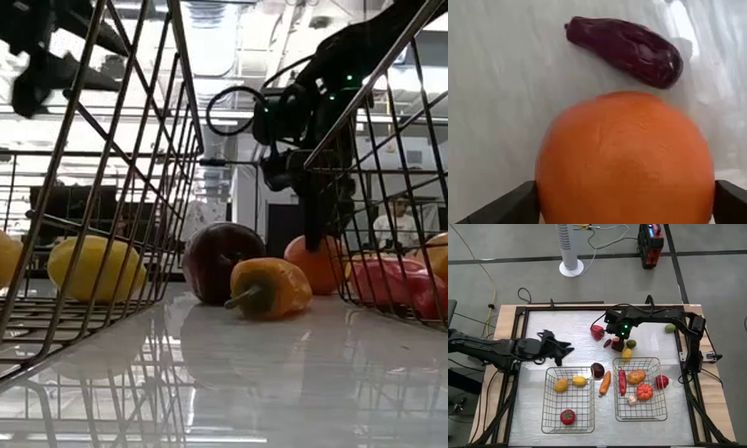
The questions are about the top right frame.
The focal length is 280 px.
will need to grip the small dark purple eggplant near [624, 50], how wide is it
I need it in centimetres. Roughly is fine.
2 cm
Work out how far the small dark purple eggplant near [624, 50] is from the camera's viewpoint. I need it in centimetres. Roughly is fine.
12 cm
In the real world, how long is the small dark purple eggplant near [624, 50] in centimetres? Roughly is fine.
6 cm
